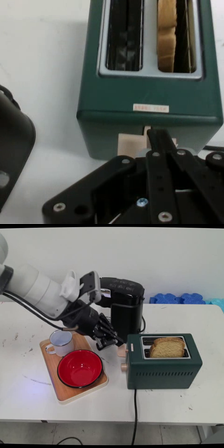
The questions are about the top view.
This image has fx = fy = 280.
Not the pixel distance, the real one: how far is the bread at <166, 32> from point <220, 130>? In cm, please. ~21.4 cm
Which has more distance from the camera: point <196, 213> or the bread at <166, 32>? The bread at <166, 32>
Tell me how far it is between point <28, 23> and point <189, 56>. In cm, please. ~32.4 cm
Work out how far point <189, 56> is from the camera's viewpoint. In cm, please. ~28.0 cm
